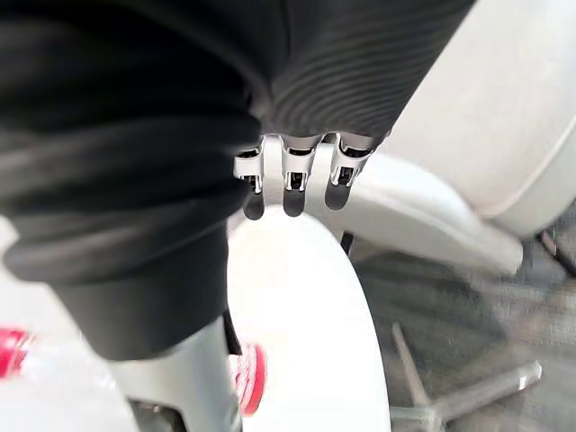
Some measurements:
### Let me know the depth of the spot at pixel (488, 291). Use a full sentence.
By my estimate, the spot at pixel (488, 291) is 60.8 cm from the camera.

### Which one's further back, the spot at pixel (548, 208) or the spot at pixel (490, 163)? Use a full sentence.
From the camera's viewpoint, the farther of the spot at pixel (548, 208) and the spot at pixel (490, 163) is the spot at pixel (548, 208).

### Estimate the camera's range to the spot at pixel (487, 158). Use a full sentence.
From the lens, the spot at pixel (487, 158) is about 34.1 cm away.

### Could you work out the distance between the spot at pixel (490, 163) and the spot at pixel (487, 158)? Use a full sentence.
A straight line from the spot at pixel (490, 163) to the spot at pixel (487, 158) would be 0.7 cm long.

